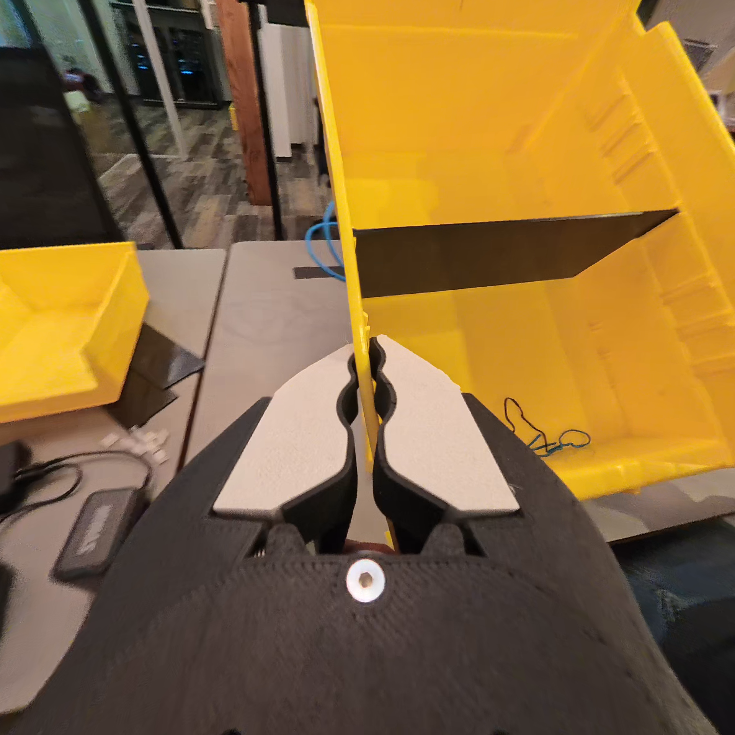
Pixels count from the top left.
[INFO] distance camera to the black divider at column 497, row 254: 19.1 centimetres
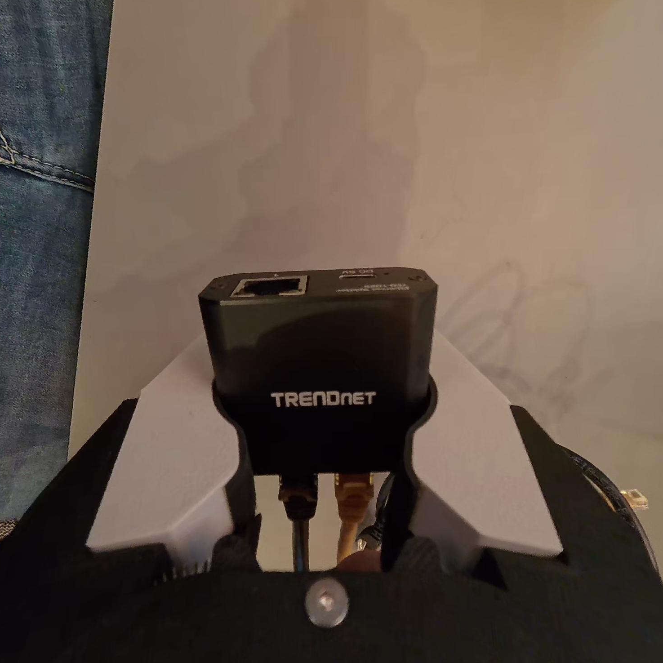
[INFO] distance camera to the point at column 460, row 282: 26.2 centimetres
